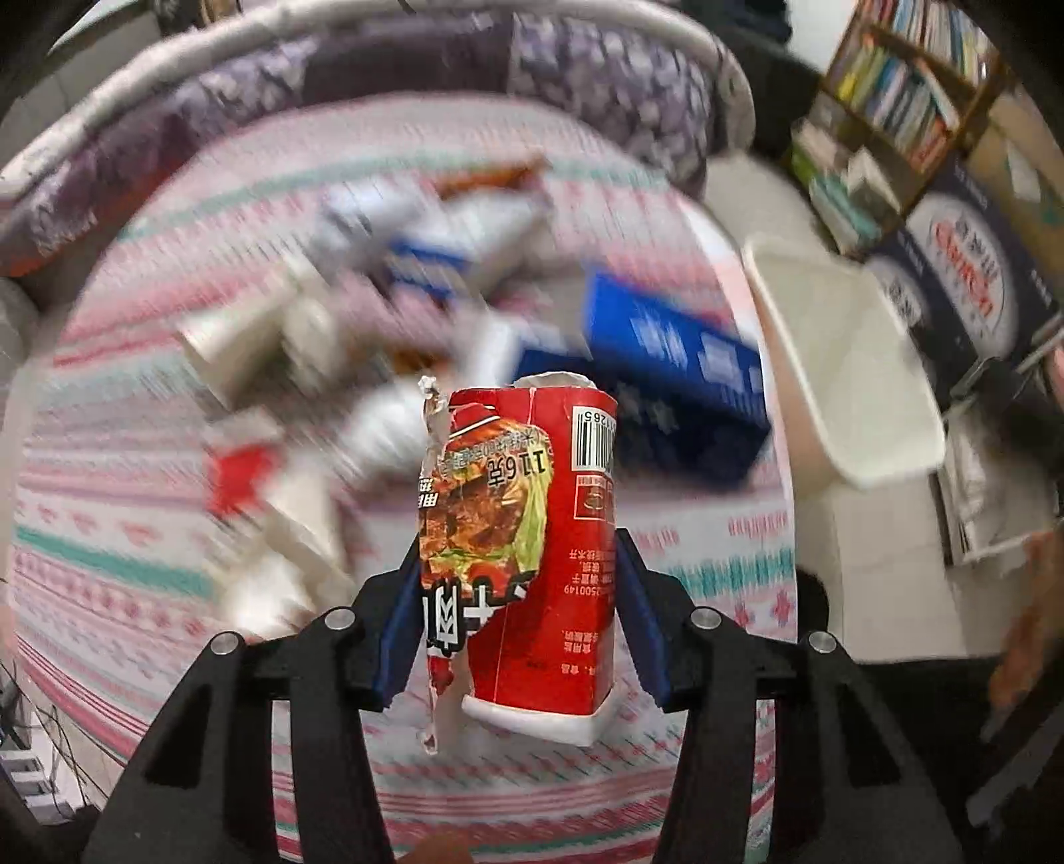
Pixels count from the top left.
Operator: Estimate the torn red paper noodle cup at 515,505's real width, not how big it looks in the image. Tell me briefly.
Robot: 4.6cm
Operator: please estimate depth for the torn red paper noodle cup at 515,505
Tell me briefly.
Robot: The depth is 9.2cm.
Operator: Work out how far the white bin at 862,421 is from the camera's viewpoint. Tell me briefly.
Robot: Looks like 35.5cm.
